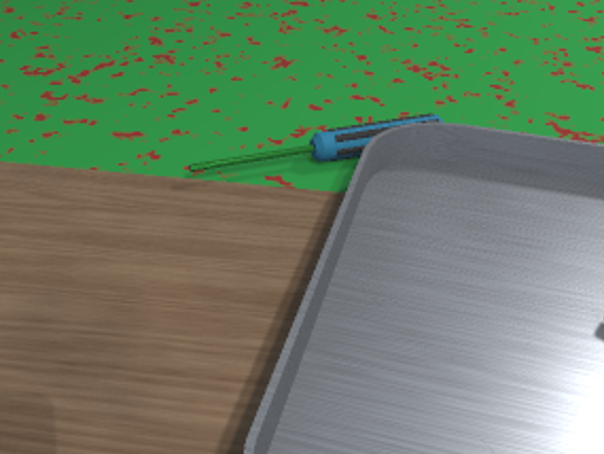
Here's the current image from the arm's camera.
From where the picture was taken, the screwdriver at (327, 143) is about 363 millimetres away.
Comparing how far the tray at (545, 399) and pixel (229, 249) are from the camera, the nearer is the tray at (545, 399).
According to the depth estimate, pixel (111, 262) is 293 millimetres from the camera.
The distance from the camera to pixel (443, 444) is 221 millimetres.
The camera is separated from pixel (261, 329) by 264 millimetres.
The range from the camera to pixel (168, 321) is 265 millimetres.
